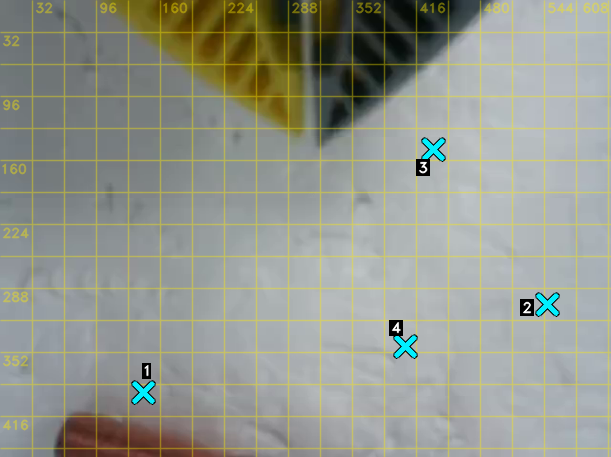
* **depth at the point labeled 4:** 143mm.
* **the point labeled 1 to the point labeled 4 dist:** 87mm.
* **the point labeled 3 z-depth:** 153mm.
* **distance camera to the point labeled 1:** 142mm.
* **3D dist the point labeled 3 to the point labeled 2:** 64mm.
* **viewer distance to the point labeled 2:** 145mm.
